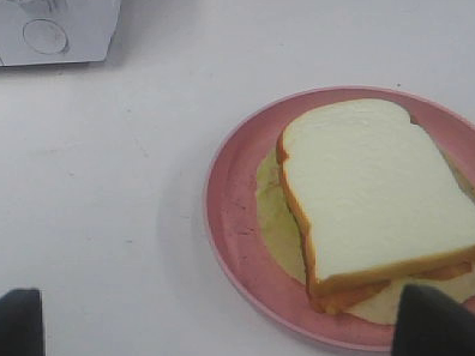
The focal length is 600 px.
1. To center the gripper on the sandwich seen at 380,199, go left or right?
right
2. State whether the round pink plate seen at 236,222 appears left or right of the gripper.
right
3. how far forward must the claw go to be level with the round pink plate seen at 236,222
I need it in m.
0.278 m
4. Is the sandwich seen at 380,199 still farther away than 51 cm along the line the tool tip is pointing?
no
